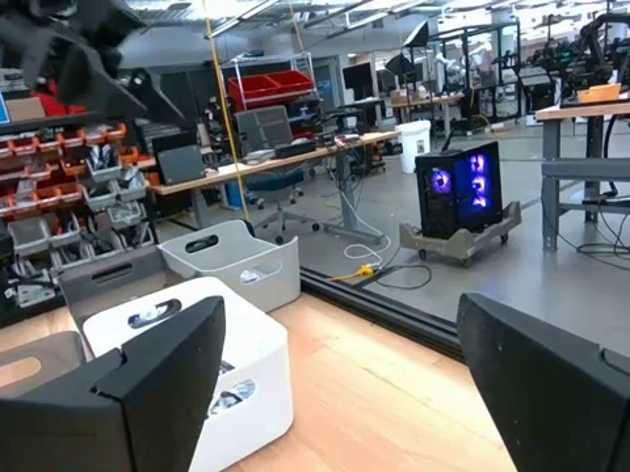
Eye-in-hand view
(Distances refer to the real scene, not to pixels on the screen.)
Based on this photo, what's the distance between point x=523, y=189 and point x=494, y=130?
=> 1.31m
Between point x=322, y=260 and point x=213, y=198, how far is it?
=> 1.20m
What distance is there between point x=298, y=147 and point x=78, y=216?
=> 1.28m
